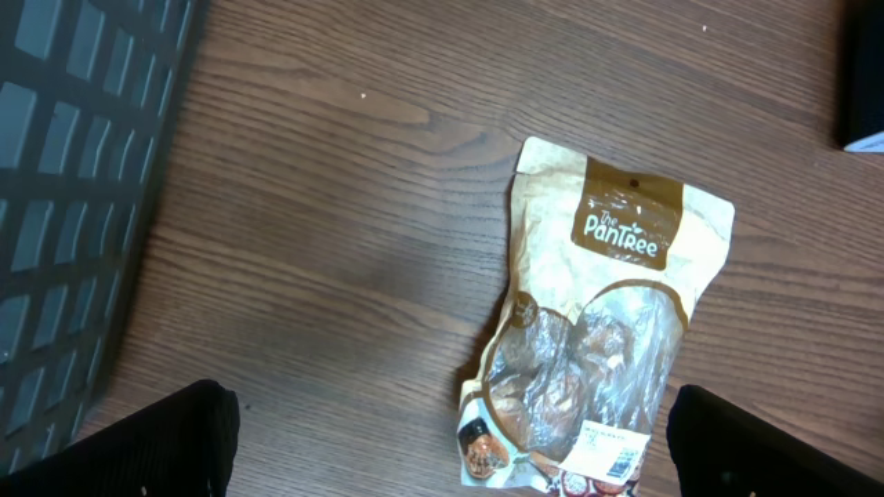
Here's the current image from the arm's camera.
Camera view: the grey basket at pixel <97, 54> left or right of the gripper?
left
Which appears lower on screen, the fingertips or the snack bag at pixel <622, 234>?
the fingertips
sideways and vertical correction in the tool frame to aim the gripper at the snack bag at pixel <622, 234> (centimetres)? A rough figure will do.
12 centimetres to the right / 5 centimetres down
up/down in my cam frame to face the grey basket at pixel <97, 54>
up
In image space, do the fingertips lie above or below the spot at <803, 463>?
above
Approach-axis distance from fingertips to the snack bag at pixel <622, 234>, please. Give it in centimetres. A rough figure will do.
approx. 19 centimetres
